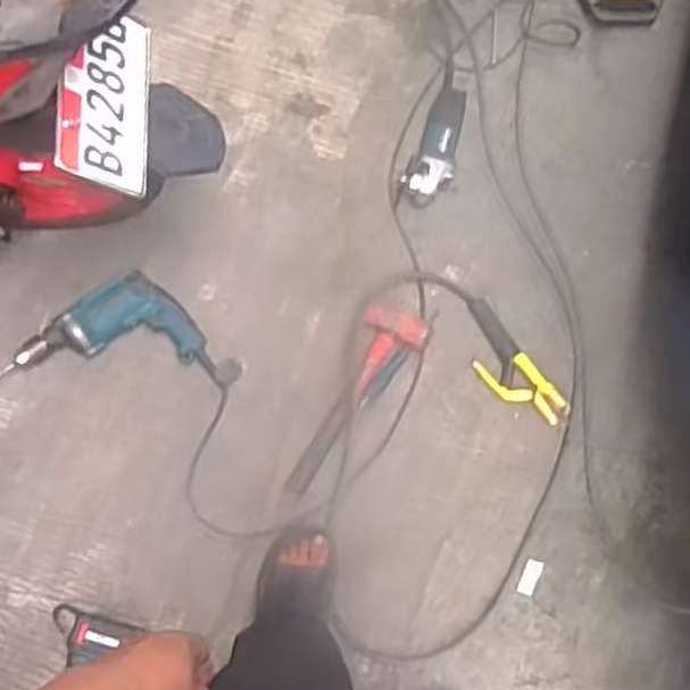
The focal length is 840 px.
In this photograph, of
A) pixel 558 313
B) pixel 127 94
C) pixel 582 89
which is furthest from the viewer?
pixel 582 89

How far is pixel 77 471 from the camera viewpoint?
1.41 meters

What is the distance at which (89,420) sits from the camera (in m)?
1.43

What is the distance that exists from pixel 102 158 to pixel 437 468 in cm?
72.5

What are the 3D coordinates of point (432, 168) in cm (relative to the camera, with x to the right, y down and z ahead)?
(15.7, -31.5, 151.9)

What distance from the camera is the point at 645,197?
1.58 meters

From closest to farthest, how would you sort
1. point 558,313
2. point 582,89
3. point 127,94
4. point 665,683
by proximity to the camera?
1. point 127,94
2. point 665,683
3. point 558,313
4. point 582,89

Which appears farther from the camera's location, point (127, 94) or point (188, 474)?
point (188, 474)

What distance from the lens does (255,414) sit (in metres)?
1.46

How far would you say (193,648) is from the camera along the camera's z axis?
2.111 feet

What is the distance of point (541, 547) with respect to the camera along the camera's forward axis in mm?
1350

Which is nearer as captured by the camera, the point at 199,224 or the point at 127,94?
the point at 127,94

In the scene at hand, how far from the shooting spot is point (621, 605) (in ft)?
4.34

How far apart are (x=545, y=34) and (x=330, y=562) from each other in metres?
1.10

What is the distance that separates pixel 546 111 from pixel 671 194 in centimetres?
28.4

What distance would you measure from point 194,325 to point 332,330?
0.791 ft

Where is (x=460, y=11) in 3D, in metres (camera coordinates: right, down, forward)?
(0.232, -0.665, 1.702)

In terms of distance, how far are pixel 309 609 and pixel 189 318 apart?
1.755 ft

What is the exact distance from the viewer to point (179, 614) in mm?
1338

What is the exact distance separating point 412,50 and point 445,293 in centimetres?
53.3

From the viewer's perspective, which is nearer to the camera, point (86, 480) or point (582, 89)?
point (86, 480)

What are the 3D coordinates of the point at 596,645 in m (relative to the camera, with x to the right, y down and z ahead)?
(0.395, 0.472, 1.307)

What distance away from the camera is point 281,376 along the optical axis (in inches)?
58.15
